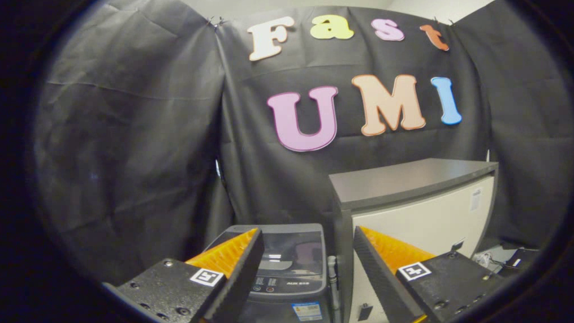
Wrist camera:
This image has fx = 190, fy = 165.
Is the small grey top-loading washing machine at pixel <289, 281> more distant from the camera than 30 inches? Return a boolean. false
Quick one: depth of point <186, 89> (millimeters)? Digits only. 635
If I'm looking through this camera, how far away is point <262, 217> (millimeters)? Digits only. 839
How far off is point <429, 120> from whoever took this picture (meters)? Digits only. 0.642
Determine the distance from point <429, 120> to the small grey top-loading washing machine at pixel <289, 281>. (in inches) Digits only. 35.0
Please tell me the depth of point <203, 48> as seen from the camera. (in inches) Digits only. 27.6
